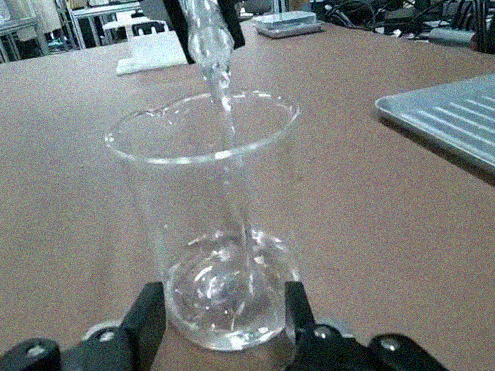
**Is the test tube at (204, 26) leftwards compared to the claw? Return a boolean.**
True

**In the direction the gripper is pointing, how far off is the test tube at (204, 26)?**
Roughly 2.2 inches.

